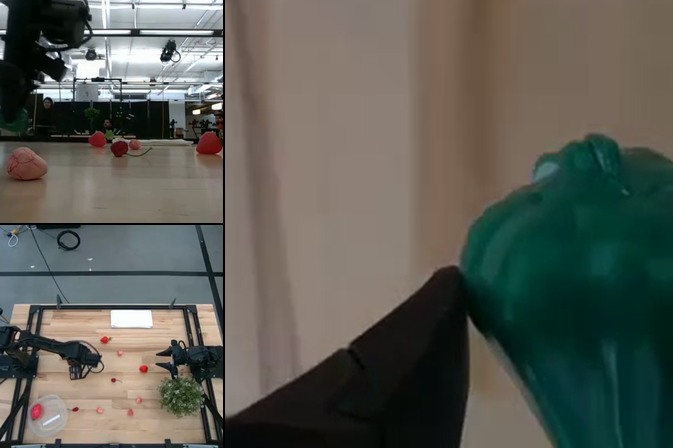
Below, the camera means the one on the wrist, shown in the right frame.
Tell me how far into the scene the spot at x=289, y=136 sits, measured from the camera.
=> Close to 18.5 centimeters.
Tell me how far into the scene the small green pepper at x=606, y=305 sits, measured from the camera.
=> Close to 8.5 centimeters.
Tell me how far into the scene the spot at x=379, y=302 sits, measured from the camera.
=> Close to 20.7 centimeters.
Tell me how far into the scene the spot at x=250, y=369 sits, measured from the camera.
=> Close to 24.9 centimeters.
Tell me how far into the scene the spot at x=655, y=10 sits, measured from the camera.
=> Close to 13.2 centimeters.
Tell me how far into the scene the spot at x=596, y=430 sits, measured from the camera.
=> Close to 9.4 centimeters.
